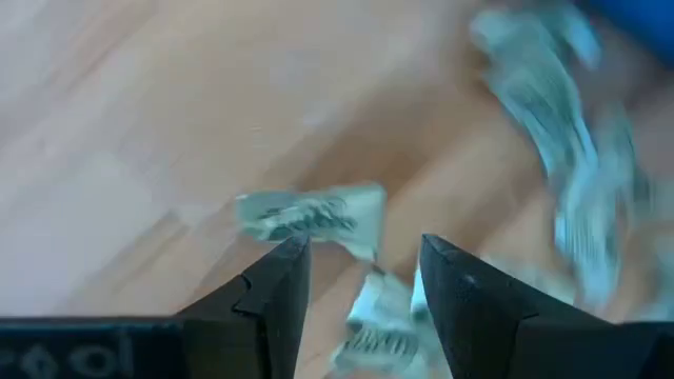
how far the packet at x=311, y=215 from gripper fingers
about 0.029 m
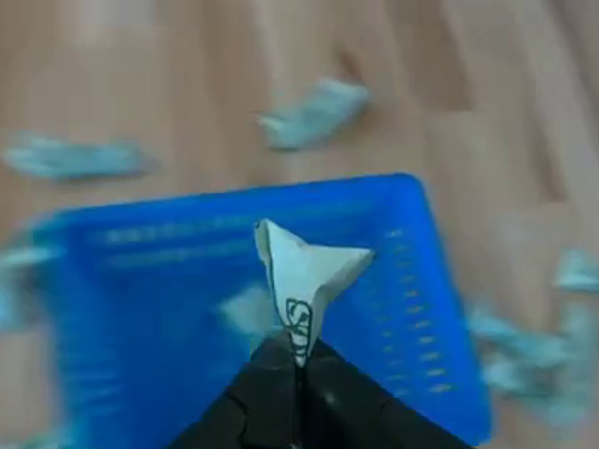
how far the blue tray at x=116, y=347 from gripper fingers
about 0.122 m
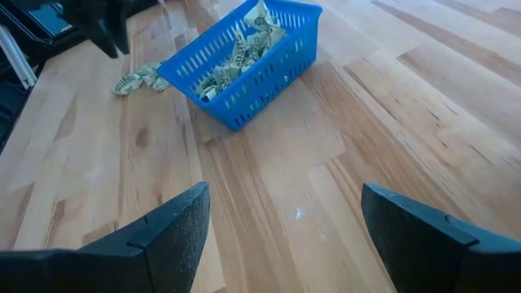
how far the tray at x=244, y=77 from gripper fingers
about 0.162 m
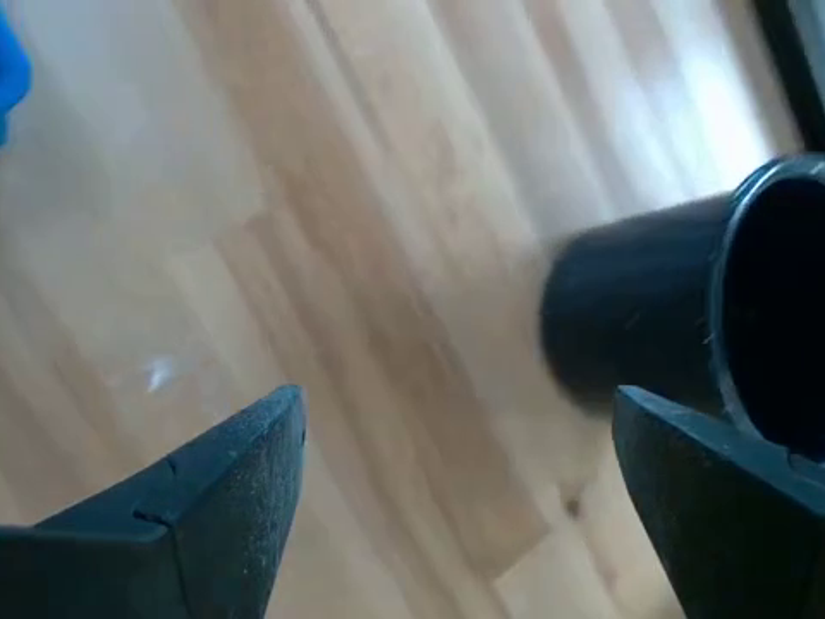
how far the black mug at x=782, y=318 from gripper fingers
about 0.176 m
